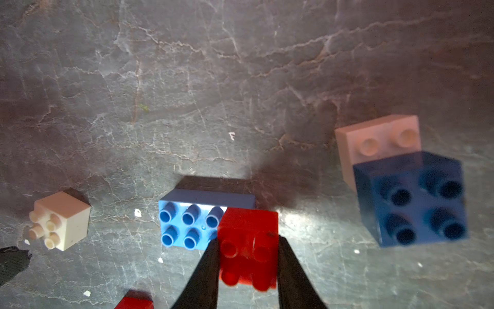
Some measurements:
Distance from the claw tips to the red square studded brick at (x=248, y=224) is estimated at 1.5cm.
